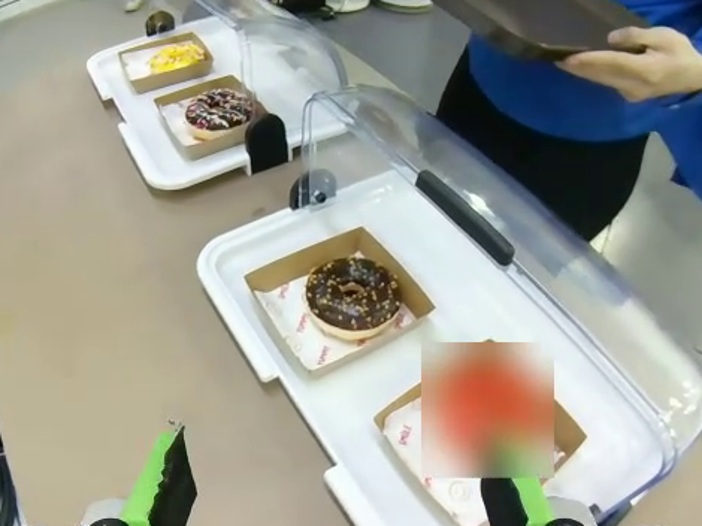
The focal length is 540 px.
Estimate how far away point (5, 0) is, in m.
3.06
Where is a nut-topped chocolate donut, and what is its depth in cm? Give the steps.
Pixel: (353, 296)
Edges: (306, 298), (401, 298)
Size in the image = 401 - 306 = 95 px
True size ~ 9.0 cm
Depth = focal length * true size / size in the image = 540 * 9.0 / 95 = 51.2 cm
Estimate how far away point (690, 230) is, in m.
1.95
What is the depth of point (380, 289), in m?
0.52
